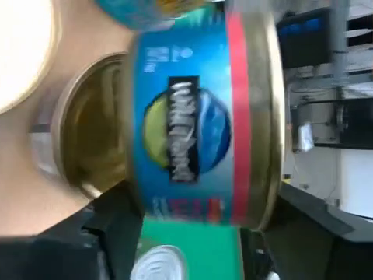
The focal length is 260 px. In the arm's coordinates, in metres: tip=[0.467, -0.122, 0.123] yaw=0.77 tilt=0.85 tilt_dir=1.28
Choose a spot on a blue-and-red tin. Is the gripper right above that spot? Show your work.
Blue-and-red tin: pixel (197, 117)
Where the gripper would land: (104, 170)
Offset right in the image: about -0.029 m, ignoring height (the point only appears right of the landing spot because of the viewpoint)
Offset up in the image: about 0.025 m
Image right, in the arm's axes = (cos(yaw), sin(yaw)) = (cos(0.77), sin(0.77)) = (0.718, 0.696)
Image up, in the arm's axes = (-sin(yaw), cos(yaw)) = (-0.696, 0.718)
Move = offset right * image right + offset up * image up = -0.029 * (0.718, 0.696) + 0.025 * (-0.696, 0.718) = (-0.038, -0.002) m
New position = tip + move = (0.467, -0.122) + (-0.038, -0.002) = (0.429, -0.124) m
Distance to move = sqrt((-0.038)^2 + (-0.002)^2) = 0.038 m
Lined up (within 0.02 m)? 0.038 >= 0.02, so no
